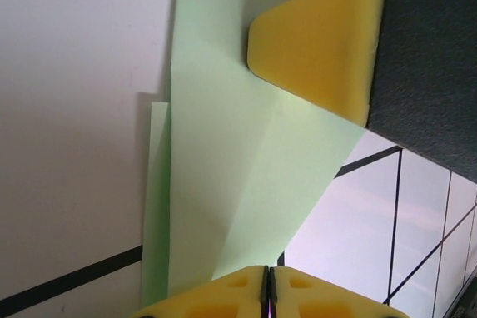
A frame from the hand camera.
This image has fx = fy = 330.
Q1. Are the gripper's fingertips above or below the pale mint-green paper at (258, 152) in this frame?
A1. The gripper's fingertips appear below the pale mint-green paper at (258, 152) in the frame.

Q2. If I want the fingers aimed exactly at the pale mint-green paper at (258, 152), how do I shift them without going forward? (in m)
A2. 0.004 m left and 0.028 m up in the gripper frame.

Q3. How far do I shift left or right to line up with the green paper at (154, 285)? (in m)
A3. My estimate is 0.031 m left.

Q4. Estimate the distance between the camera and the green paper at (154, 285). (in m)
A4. The camera is 0.087 m from the green paper at (154, 285).

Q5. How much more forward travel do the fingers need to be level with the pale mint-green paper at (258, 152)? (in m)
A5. 0.027 m ahead.

